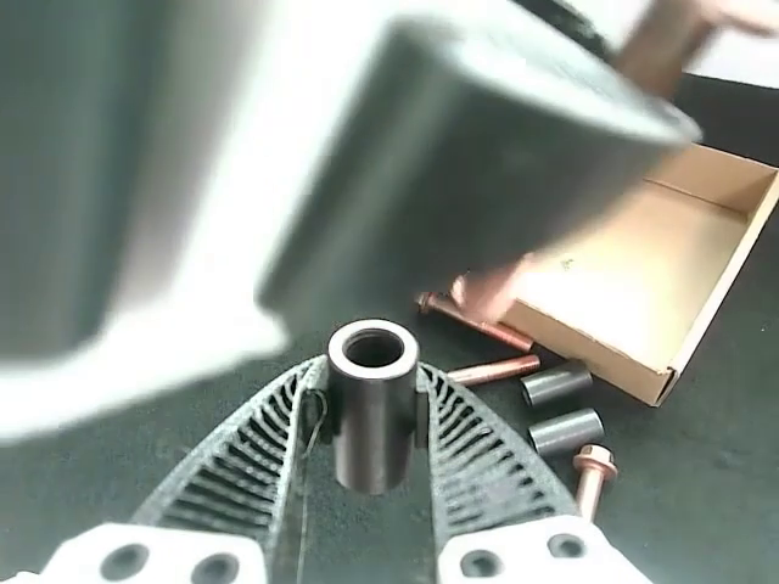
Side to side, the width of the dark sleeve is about 2.0 centimeters.
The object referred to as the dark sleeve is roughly 4.3 centimeters long.
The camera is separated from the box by 33.9 centimeters.
